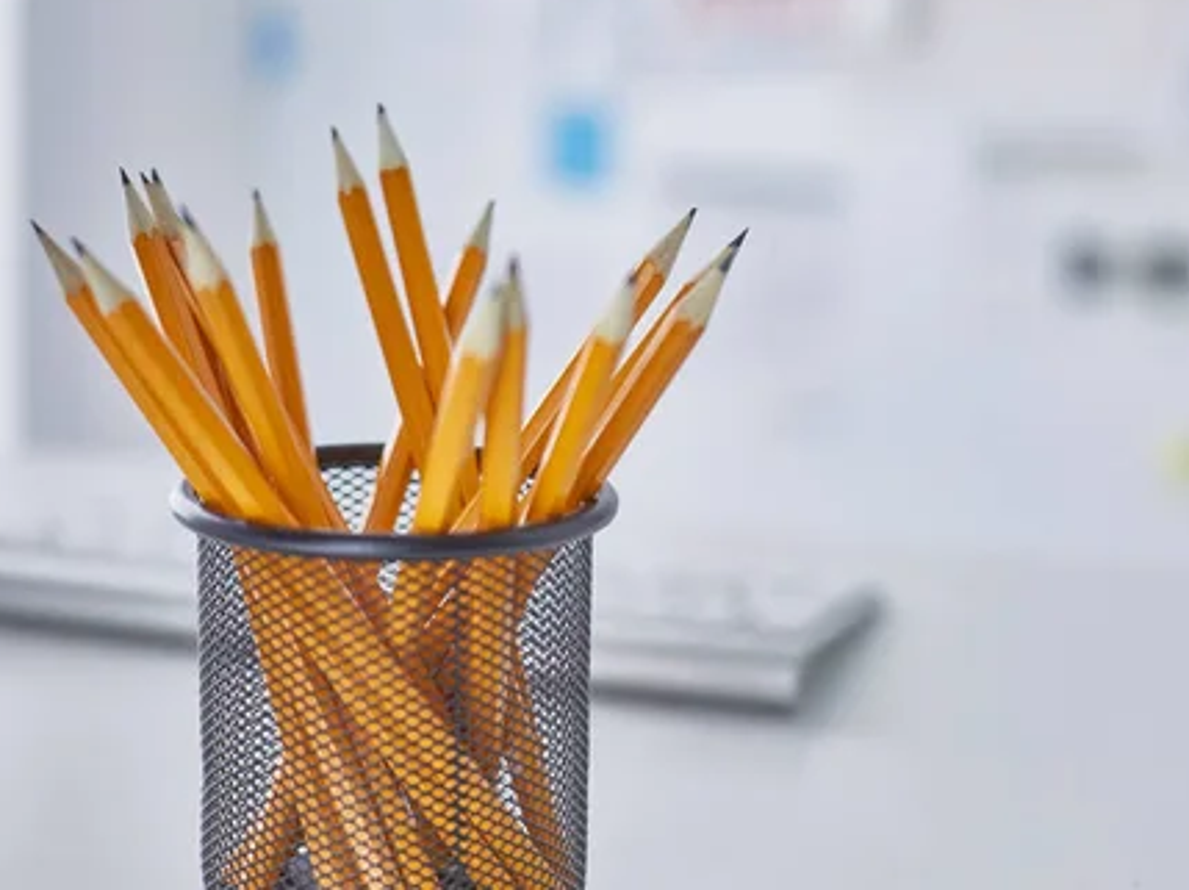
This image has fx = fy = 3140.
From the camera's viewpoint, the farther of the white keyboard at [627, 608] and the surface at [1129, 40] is the surface at [1129, 40].
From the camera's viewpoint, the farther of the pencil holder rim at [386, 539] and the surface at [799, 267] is the surface at [799, 267].
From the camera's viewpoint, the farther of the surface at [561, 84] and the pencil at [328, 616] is the surface at [561, 84].
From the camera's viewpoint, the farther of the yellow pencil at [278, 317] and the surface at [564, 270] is the surface at [564, 270].
